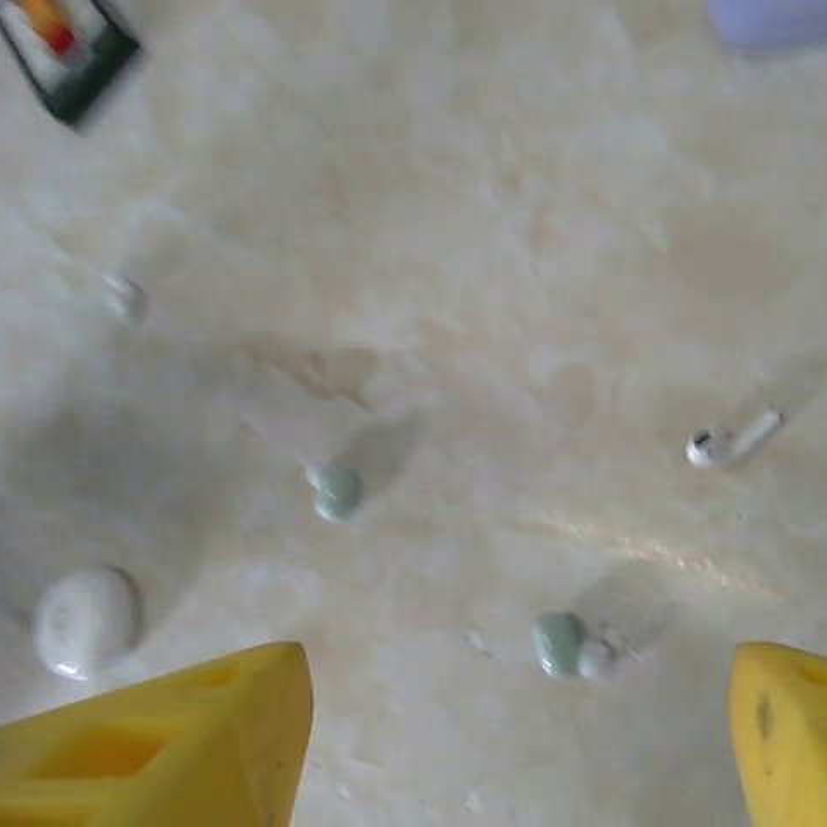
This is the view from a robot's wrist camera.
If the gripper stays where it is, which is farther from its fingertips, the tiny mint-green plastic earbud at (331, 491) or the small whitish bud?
the tiny mint-green plastic earbud
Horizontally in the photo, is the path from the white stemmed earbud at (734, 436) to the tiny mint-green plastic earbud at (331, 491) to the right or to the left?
left
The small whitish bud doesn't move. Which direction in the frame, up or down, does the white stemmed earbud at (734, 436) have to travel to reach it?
down
